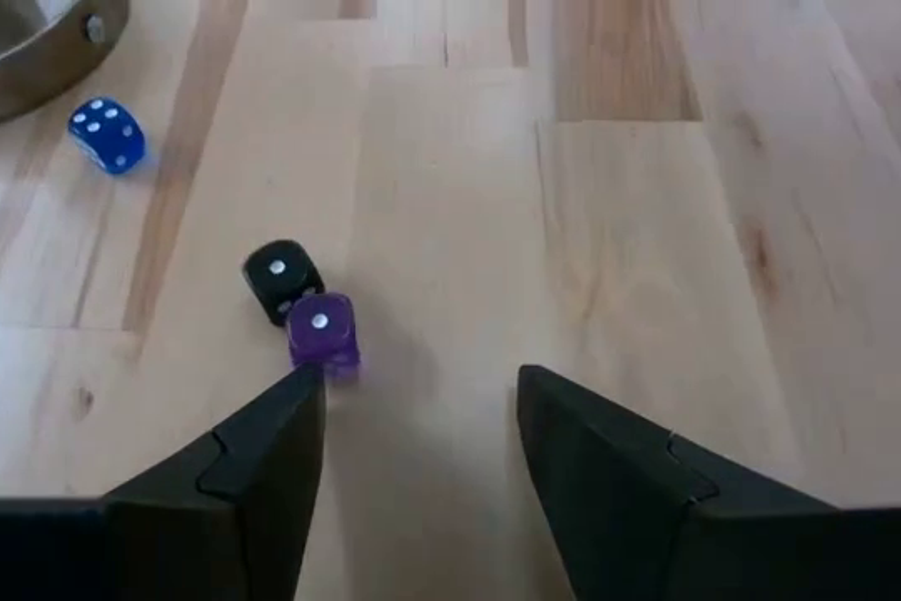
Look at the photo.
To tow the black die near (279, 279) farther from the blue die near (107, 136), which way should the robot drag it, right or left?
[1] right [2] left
1
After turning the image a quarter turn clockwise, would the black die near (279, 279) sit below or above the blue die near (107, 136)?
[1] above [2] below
2
